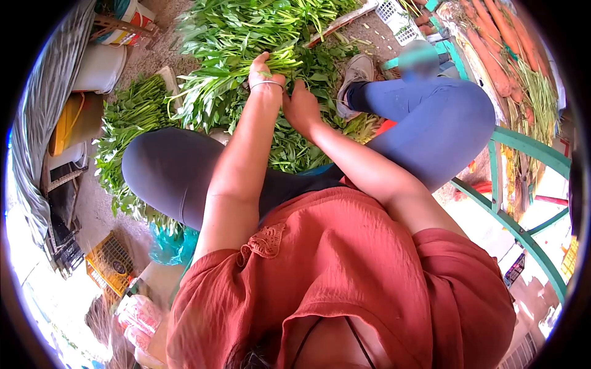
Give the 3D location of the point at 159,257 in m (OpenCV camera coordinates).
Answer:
(-0.612, 0.290, 0.647)

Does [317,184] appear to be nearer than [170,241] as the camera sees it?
Yes

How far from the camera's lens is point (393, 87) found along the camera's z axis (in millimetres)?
323

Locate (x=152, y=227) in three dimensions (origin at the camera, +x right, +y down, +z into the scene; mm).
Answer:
(-670, 159, 683)

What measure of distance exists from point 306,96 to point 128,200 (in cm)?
75.4

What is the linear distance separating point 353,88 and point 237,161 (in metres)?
0.39

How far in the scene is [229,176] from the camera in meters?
0.26

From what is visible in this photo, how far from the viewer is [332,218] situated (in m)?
0.23

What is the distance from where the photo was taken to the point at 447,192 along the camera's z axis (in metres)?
0.71

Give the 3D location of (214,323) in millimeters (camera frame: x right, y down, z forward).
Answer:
(-71, 113, 123)

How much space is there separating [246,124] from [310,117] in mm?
123

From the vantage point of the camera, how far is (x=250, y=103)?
11.18 inches

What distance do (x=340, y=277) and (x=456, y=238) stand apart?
0.12 meters

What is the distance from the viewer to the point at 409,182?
234mm

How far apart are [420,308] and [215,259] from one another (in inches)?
7.92

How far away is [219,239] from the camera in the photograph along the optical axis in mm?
209

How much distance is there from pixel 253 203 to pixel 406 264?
22.9 cm

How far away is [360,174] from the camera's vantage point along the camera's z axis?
297mm

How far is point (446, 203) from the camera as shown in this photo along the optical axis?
28.79 inches
